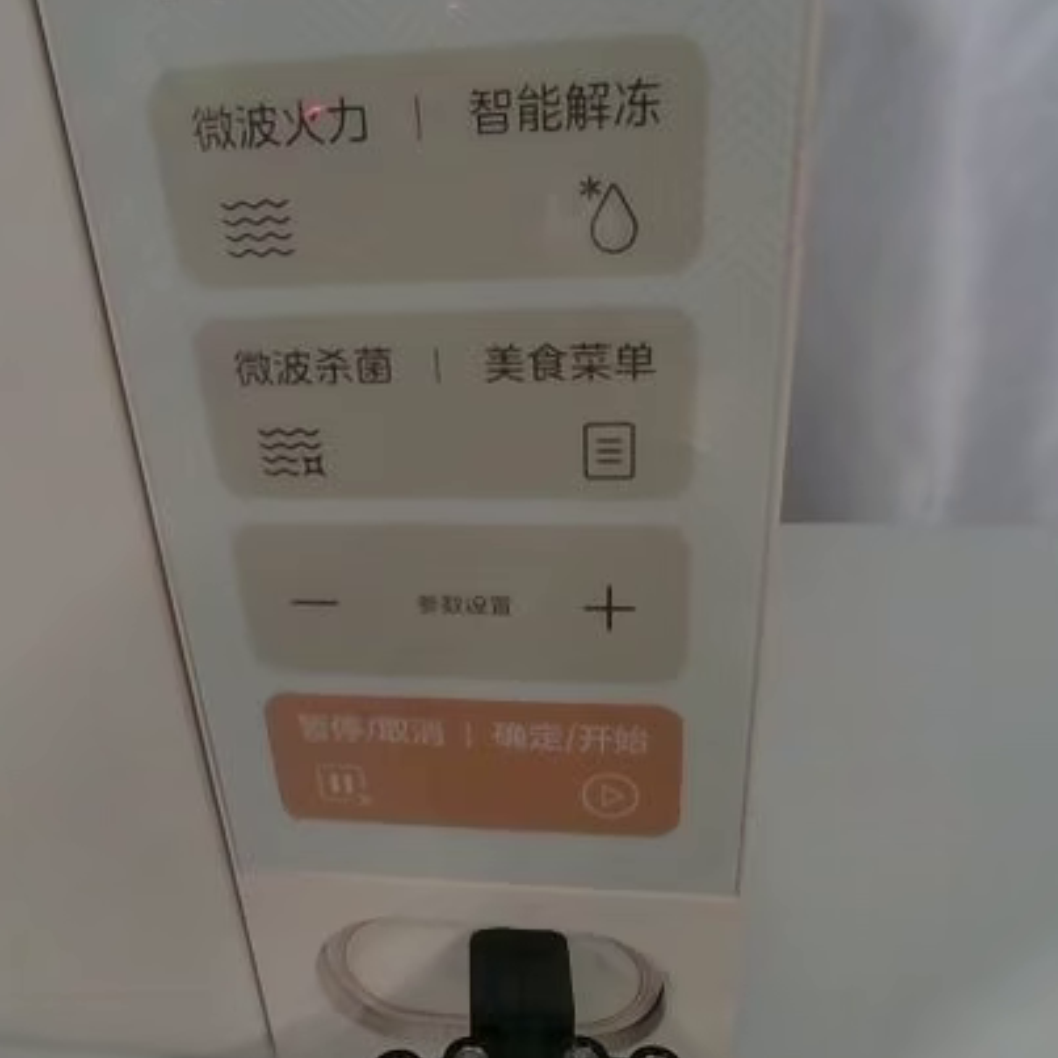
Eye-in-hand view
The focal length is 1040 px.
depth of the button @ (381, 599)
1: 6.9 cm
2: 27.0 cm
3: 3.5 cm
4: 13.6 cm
4: 13.6 cm
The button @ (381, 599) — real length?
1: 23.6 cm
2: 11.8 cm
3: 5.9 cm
3: 5.9 cm
